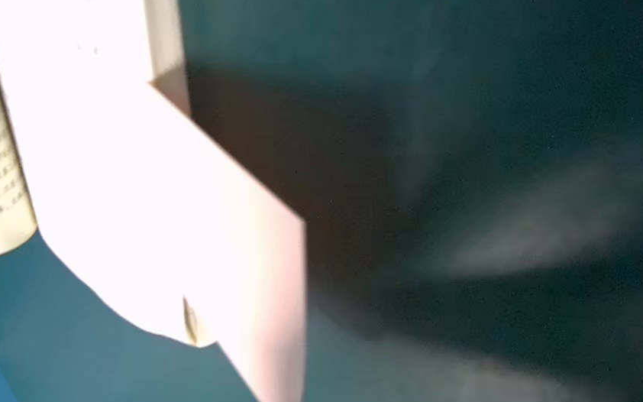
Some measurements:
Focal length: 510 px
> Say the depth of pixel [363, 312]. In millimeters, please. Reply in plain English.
Estimated at 102 mm.
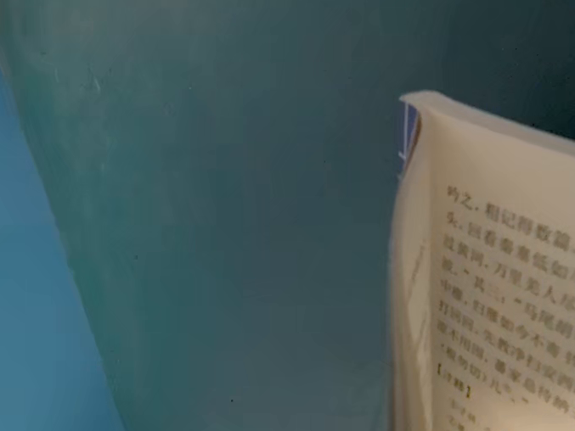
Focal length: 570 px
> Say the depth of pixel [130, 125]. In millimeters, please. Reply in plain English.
Estimated at 373 mm.
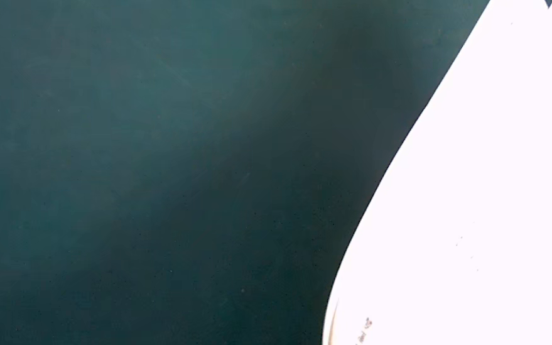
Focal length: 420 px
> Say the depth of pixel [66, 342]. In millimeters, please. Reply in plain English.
Estimated at 116 mm.
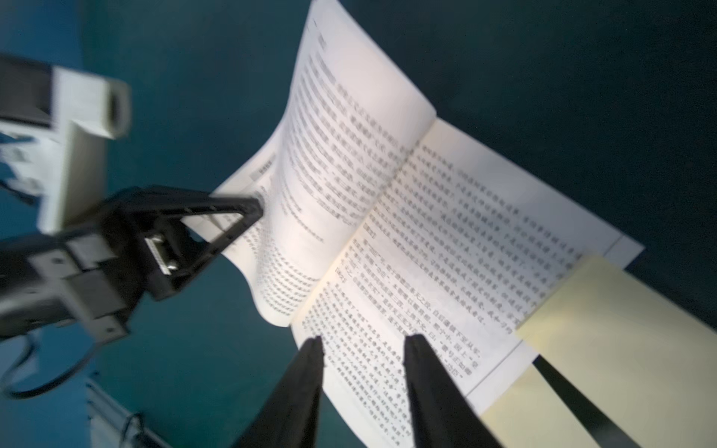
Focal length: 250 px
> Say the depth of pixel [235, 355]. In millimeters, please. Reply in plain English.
Estimated at 264 mm.
